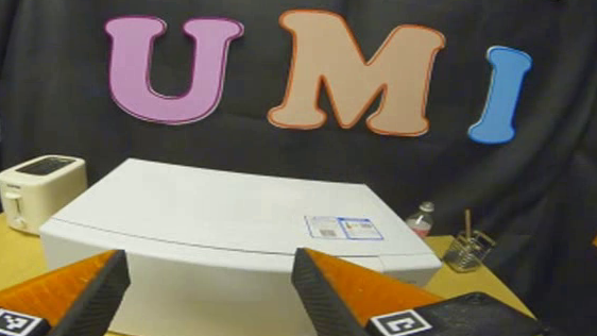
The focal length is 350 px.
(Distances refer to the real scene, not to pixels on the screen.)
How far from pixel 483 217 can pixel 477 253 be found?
151 millimetres

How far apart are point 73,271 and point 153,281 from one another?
0.201 metres

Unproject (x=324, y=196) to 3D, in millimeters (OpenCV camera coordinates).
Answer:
(41, 49, 517)

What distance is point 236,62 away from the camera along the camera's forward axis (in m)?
0.636

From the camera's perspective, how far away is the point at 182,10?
600 mm

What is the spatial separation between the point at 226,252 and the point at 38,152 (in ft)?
2.221

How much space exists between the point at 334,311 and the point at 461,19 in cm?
77.9

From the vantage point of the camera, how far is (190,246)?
30.6 cm

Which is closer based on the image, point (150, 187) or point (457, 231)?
point (150, 187)

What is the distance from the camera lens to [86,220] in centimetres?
29.4

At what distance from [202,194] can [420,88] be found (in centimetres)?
52.4

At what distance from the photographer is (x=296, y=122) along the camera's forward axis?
67.8 centimetres

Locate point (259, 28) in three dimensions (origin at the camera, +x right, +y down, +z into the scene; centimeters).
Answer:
(-6.7, -31.6, 62.3)

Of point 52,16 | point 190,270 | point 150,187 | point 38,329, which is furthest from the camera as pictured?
point 52,16

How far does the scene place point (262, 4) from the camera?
611 mm

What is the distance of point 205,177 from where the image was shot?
1.676 ft

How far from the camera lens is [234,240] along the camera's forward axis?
1.102 feet

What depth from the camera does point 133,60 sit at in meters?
0.625

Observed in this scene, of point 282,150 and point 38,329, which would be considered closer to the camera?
point 38,329

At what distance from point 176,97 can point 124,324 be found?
1.684ft

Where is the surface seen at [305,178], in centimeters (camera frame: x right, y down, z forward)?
(1.5, 2.5, 72.1)

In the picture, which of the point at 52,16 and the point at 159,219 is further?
the point at 52,16

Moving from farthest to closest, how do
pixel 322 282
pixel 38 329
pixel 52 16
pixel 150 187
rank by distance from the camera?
pixel 52 16 > pixel 150 187 > pixel 322 282 > pixel 38 329
